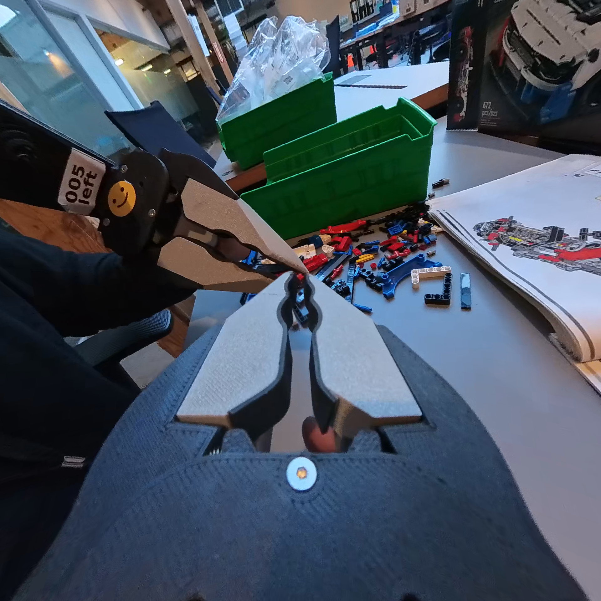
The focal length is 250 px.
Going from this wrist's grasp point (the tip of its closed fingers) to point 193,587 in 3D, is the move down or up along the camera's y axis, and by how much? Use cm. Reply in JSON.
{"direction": "down", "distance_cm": 5.6}

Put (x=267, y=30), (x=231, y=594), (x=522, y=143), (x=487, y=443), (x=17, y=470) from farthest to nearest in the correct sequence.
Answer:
(x=267, y=30)
(x=522, y=143)
(x=17, y=470)
(x=487, y=443)
(x=231, y=594)

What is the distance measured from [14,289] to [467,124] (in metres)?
0.761

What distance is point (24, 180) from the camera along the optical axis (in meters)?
0.132

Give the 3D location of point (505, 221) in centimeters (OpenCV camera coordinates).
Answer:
(22.9, -8.8, 28.2)

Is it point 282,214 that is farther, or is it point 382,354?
point 282,214

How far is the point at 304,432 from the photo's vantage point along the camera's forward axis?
21.5 centimetres

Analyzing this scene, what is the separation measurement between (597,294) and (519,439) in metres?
0.120

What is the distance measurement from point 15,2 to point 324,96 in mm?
4695

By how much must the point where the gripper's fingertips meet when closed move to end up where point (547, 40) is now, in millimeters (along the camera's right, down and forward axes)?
(329, -332, 182)

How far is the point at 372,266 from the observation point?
1.052ft

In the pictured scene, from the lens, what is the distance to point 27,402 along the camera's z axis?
0.695ft

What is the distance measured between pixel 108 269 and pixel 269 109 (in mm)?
483

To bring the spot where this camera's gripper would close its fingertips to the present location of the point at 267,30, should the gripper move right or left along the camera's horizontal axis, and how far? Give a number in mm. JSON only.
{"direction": "left", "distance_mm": 72}

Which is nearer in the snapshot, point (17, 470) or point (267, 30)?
point (17, 470)

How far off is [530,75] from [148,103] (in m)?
6.042

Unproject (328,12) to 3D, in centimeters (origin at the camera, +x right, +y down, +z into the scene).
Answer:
(55.8, -566.8, 497.1)

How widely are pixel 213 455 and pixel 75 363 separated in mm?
303

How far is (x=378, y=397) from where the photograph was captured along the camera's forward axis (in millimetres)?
69

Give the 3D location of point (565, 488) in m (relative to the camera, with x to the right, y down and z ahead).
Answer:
(0.150, 0.106, 0.143)

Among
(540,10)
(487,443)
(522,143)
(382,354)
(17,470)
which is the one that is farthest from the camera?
(522,143)

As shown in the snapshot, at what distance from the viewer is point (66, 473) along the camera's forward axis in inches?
8.39

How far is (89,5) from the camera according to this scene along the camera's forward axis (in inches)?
140.06

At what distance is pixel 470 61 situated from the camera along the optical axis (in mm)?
434

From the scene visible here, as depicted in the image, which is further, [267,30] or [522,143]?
[267,30]

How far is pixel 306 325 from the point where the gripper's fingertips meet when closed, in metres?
0.153

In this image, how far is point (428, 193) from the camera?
1.304 feet
